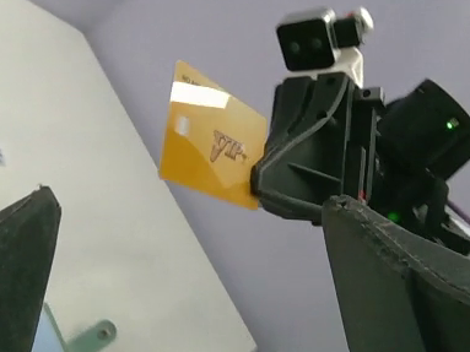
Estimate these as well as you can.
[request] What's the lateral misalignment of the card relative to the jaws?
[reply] I'd say 0.3 inches right.
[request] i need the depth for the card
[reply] Looks like 9.3 inches.
